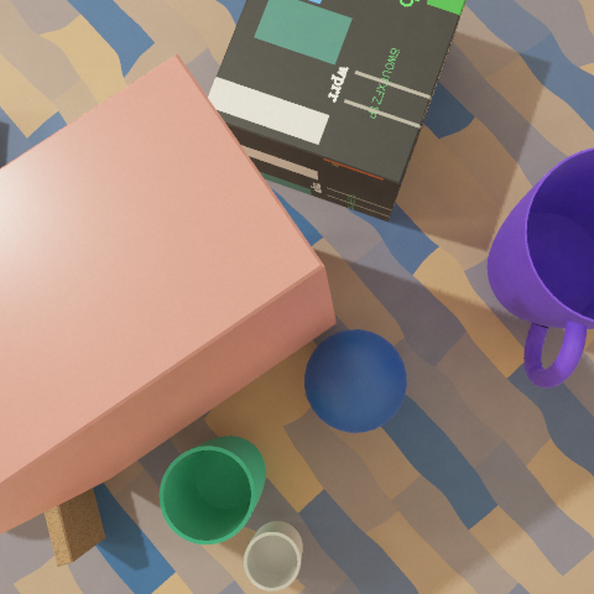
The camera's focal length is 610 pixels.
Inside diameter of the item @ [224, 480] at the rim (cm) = 5
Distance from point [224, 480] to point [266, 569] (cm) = 6
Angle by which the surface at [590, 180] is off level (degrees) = 87
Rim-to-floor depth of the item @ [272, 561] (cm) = 2
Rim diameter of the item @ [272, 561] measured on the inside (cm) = 3
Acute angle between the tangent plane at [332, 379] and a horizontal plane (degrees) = 27
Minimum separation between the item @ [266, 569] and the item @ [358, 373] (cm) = 7
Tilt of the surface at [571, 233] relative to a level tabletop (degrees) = 0
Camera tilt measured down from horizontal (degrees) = 83
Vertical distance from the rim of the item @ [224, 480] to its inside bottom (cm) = 6
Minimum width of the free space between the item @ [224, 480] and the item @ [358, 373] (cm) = 4
